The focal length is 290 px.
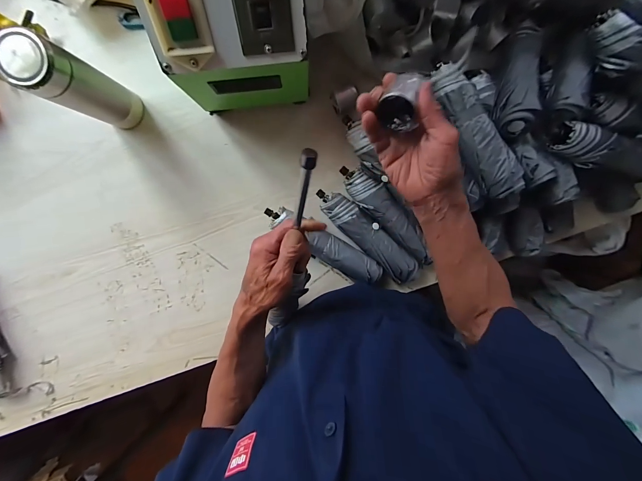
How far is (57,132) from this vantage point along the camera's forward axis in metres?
0.49

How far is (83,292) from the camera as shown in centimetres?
54.2

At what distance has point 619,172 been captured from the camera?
1.479ft

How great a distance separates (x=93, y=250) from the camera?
53.5 cm

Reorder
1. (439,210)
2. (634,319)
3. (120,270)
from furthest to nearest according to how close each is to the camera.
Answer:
(634,319) → (120,270) → (439,210)

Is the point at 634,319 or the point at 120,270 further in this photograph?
the point at 634,319

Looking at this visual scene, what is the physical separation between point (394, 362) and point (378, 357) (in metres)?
0.02

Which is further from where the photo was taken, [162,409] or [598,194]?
[162,409]

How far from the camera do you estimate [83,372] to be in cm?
55.7

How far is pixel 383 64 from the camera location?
18.34 inches

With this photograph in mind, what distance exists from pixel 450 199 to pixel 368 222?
0.18m

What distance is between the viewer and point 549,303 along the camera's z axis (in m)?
0.92

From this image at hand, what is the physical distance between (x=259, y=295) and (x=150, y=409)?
134.5cm

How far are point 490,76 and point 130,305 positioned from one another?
75.0 centimetres

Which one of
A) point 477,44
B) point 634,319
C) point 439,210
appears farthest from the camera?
point 634,319

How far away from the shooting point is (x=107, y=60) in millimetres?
493

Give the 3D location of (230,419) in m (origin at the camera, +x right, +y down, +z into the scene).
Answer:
(-0.123, 0.242, 0.387)

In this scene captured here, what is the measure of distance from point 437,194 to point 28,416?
859 mm

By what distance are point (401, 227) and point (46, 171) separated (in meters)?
0.64

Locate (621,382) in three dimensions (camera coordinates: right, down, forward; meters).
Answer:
(0.780, 0.369, 0.740)

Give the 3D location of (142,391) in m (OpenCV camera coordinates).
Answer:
(-0.784, 0.664, 1.257)

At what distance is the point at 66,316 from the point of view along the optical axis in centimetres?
54.9
